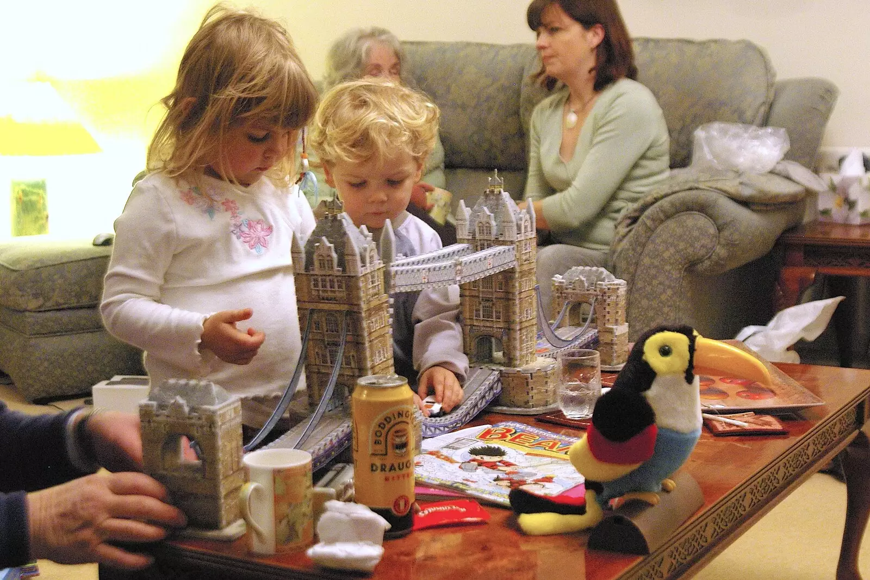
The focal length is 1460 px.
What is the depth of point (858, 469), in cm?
214.4
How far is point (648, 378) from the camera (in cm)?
145.3
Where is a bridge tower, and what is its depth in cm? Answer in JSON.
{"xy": [339, 292], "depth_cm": 162.7}
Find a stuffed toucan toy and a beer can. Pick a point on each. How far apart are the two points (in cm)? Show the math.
Stuffed toucan toy: pixel (641, 426), depth: about 144.5 cm
Beer can: pixel (384, 448), depth: about 146.8 cm
Difference in the image plane: about 25.7 cm
Depth difference = 146.8 - 144.5 = 2.3 cm
Distance = sqrt(difference in the image plane^2 + depth difference^2) = sqrt(25.7^2 + 2.3^2) = 25.8 cm
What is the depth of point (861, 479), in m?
2.153
